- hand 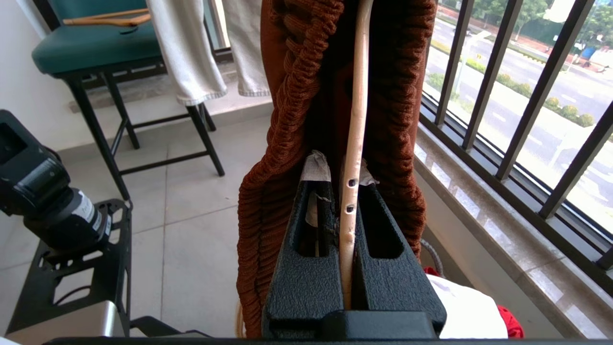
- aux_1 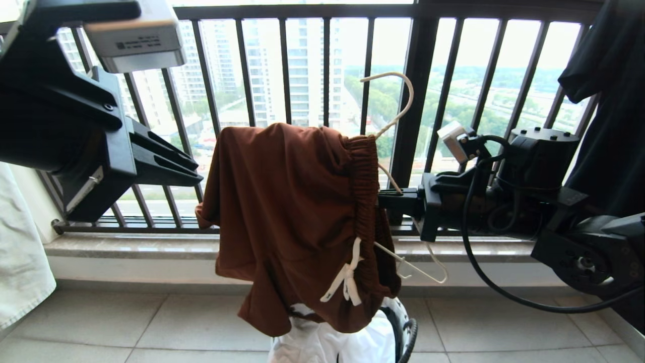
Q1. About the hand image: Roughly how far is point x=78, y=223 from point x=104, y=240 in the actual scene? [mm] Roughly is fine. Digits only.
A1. 56

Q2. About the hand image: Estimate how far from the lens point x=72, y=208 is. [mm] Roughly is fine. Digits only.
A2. 468

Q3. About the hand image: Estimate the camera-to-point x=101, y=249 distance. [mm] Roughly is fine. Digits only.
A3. 523

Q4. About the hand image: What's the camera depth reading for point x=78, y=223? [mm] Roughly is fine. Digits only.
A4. 480

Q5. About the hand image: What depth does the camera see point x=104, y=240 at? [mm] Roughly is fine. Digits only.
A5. 521

